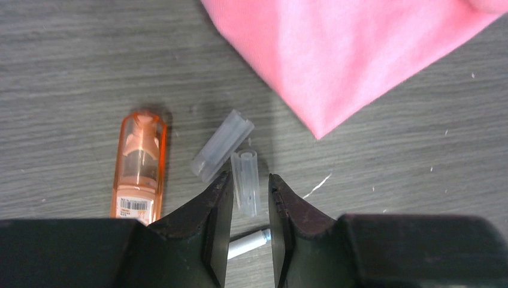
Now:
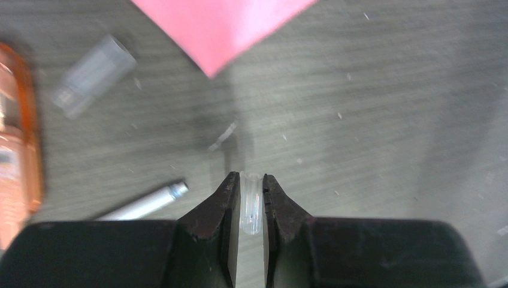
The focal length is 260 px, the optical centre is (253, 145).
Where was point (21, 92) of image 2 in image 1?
[161, 151]
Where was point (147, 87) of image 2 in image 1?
[258, 146]
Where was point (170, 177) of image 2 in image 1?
[264, 223]
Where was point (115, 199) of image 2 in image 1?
hidden
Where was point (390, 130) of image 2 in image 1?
[484, 183]
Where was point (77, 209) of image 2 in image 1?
hidden
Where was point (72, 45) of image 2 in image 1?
[204, 113]
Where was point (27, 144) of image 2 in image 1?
[158, 194]
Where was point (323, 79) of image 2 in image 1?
[420, 136]
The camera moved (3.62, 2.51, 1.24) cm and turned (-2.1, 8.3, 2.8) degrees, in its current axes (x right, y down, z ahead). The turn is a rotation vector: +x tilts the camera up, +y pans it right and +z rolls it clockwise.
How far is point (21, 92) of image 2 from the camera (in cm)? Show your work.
Same point in image 1: (161, 151)
Lens distortion: small
With the camera's turn undone = (161, 151) rotated by (2.1, -8.3, -2.8) degrees = (116, 147)
Shift in x = 116 − 21 = 95 px
Pixels from centre = 116 − 253 = -137 px
Depth = (focal length × move right − pixels from centre × move ahead) ÷ shift = (260 × 3.62 − (-137) × 1.24) ÷ 95 = (941.2 − (-169.88)) ÷ 95 = 1111.08 ÷ 95 = 11.7 cm
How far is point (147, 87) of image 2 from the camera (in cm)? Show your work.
Same point in image 1: (258, 146)
Lens distortion: small
With the camera's turn undone = (258, 146) rotated by (2.1, -8.3, -2.8) degrees = (220, 137)
Shift in x = 220 − 147 = 73 px
Pixels from centre = 220 − 253 = -33 px
Depth = (focal length × move right − pixels from centre × move ahead) ÷ shift = (260 × 3.62 − (-33) × 1.24) ÷ 73 = (941.2 − (-40.92)) ÷ 73 = 982.12 ÷ 73 = 13.5 cm
